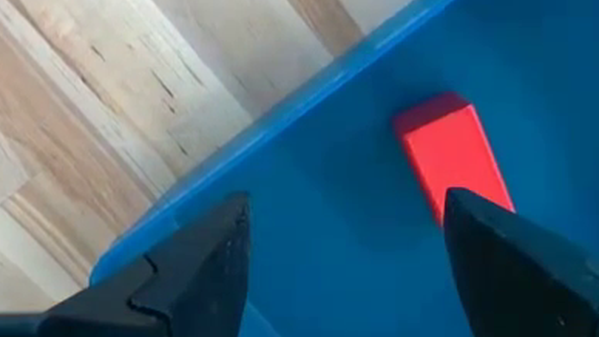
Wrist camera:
Is the red block @ (439, 129) lost if only the right half of the frame is kept?

no

Would nudging the camera rightward bring the red block @ (439, 129) closer to the middle of the view?

yes

